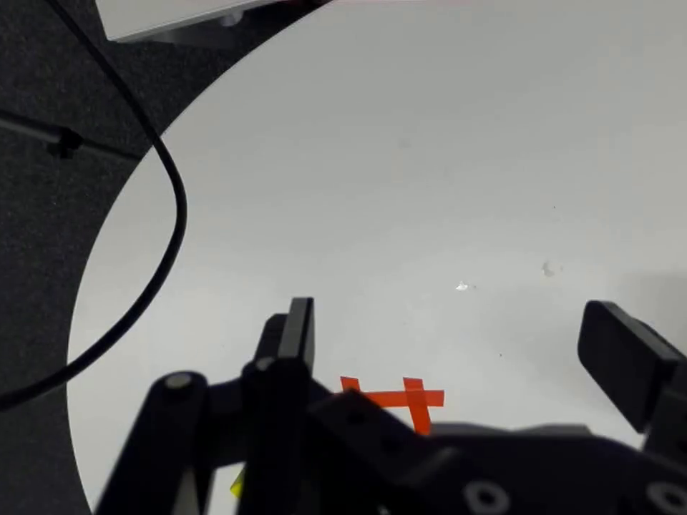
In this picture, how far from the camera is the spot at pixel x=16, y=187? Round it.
148 cm.

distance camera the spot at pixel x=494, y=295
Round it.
41 cm.

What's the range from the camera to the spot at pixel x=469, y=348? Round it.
44 cm.

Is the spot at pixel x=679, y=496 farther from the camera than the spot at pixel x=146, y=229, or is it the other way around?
The spot at pixel x=146, y=229.

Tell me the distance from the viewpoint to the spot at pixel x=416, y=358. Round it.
45 cm.

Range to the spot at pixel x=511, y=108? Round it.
36 cm.

